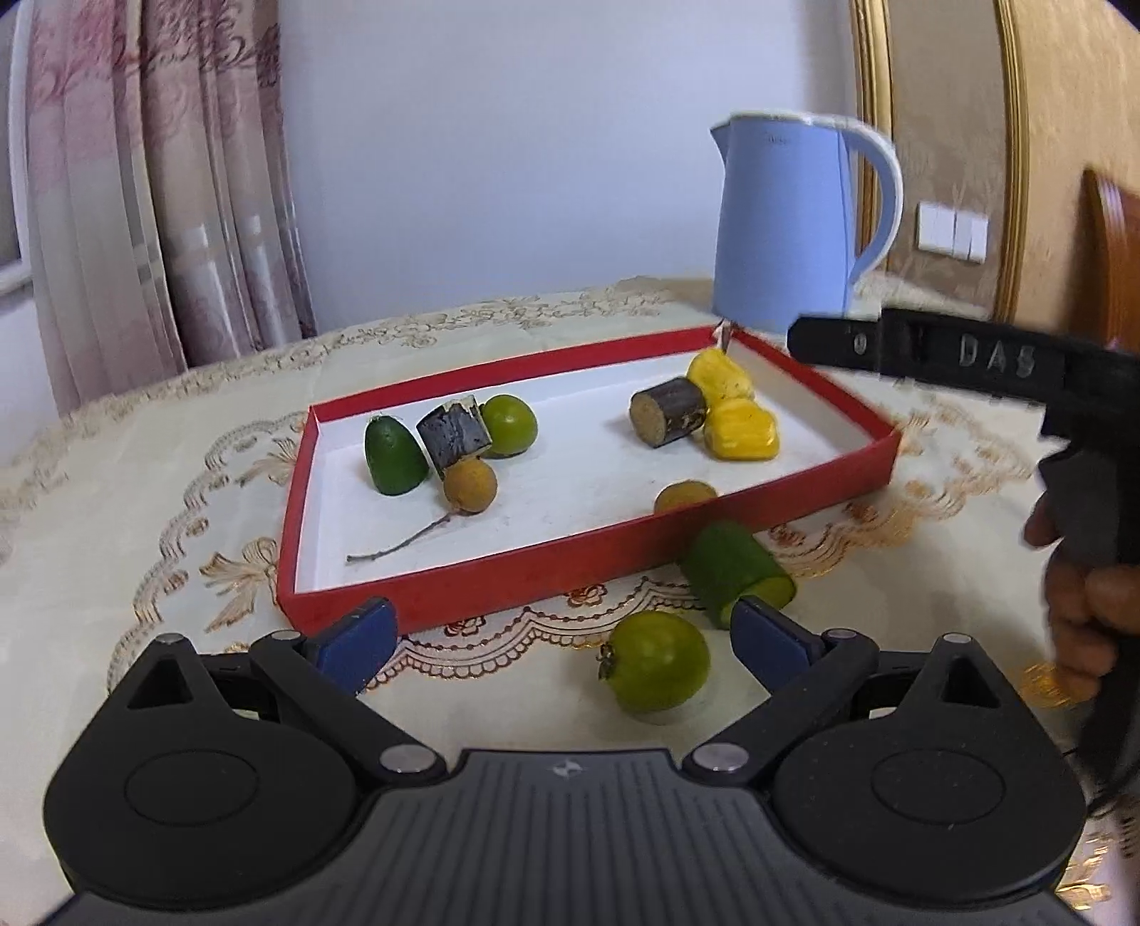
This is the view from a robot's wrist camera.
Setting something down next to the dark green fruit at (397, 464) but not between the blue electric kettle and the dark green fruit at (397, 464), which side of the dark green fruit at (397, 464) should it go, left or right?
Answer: left
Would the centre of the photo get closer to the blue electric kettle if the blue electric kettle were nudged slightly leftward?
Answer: yes
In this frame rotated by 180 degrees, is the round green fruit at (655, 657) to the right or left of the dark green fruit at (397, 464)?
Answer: left
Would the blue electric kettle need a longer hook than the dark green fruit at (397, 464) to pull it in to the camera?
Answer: yes
